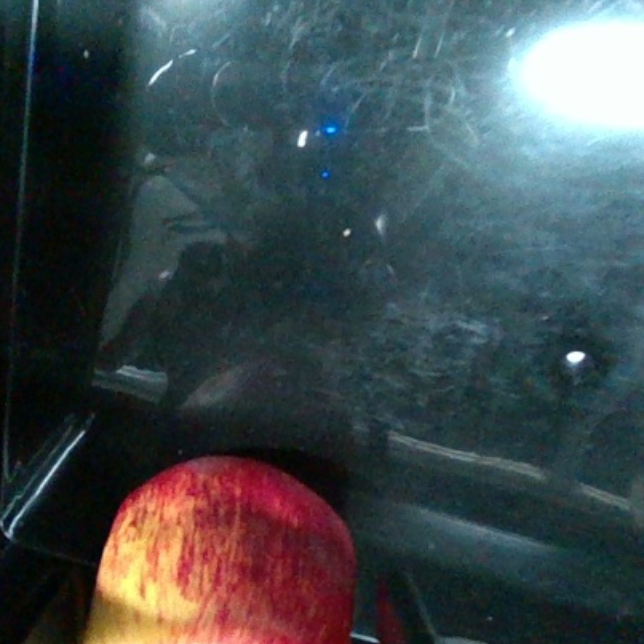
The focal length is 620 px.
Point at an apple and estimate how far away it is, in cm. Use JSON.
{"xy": [218, 636], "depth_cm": 12.7}
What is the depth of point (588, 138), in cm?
13.7
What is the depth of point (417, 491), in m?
0.180
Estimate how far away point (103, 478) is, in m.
0.192
